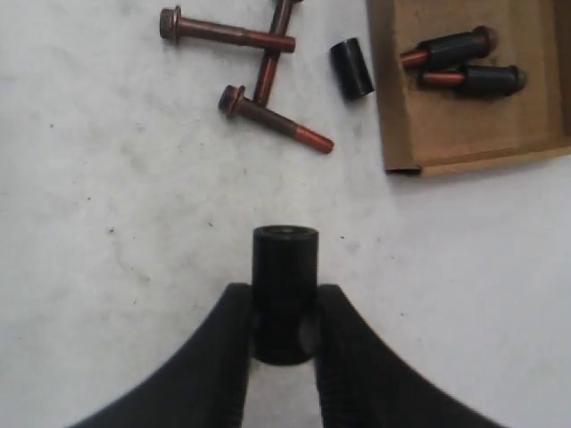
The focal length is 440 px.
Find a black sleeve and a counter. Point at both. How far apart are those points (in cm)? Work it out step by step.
Black sleeve: at (284, 259), depth ~ 10.9 cm
Counter: at (117, 224), depth ~ 24.4 cm
Offset across the image ~ 9.3 cm
Depth offset = 24.4 - 10.9 = 13.5 cm
Distance = sqrt(offset across the image**2 + depth offset**2) = sqrt(9.3**2 + 13.5**2) = 16.4 cm
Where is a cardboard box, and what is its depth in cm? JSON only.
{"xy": [464, 125], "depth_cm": 29.7}
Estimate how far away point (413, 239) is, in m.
0.293
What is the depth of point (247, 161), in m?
0.262
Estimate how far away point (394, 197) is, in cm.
28.8
